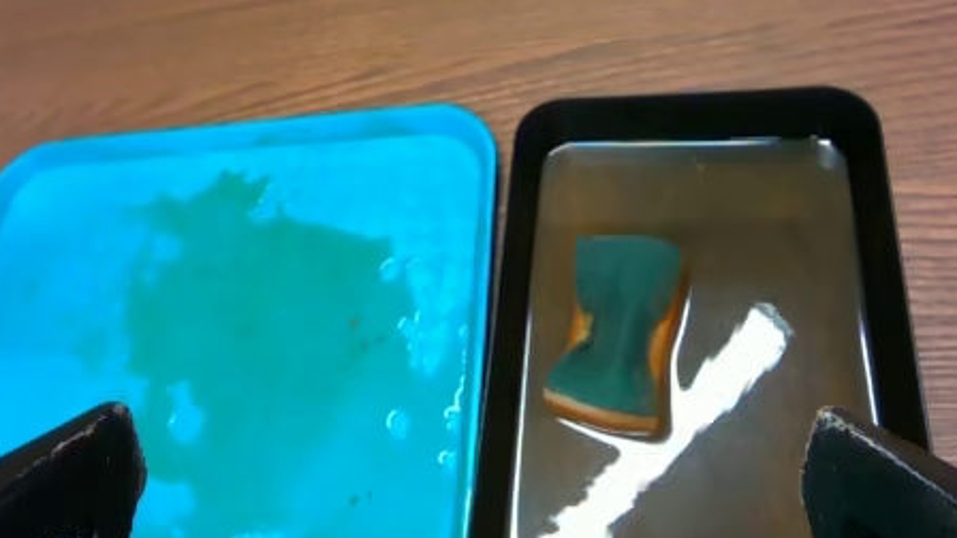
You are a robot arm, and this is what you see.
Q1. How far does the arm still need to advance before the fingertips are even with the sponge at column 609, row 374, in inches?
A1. 7.5 in forward.

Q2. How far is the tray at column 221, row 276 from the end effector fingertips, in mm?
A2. It measures 394 mm.

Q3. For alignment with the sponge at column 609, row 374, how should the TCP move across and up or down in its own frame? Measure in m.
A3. Move 0.066 m right and 0.145 m down.

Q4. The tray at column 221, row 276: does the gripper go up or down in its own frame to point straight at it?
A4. It's down.

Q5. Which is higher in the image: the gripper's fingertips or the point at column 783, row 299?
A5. The point at column 783, row 299 is higher in the image.

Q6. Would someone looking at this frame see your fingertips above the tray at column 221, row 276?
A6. No.

